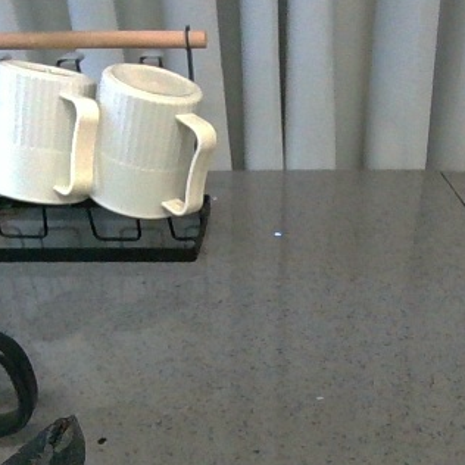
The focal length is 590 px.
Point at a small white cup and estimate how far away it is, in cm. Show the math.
Location: (43, 114)
Edge pixels: (39, 202), (46, 65)
Span in the image = √((46 − 39)² + (202 − 65)²) = 137 px
Physical span ≈ 10.3 cm
Distance = focal length × physical span ÷ span in the image = 590 × 10.3 ÷ 137 = 44.4 cm
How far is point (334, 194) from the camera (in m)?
0.653
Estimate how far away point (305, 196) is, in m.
0.649
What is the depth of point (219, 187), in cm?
67.9
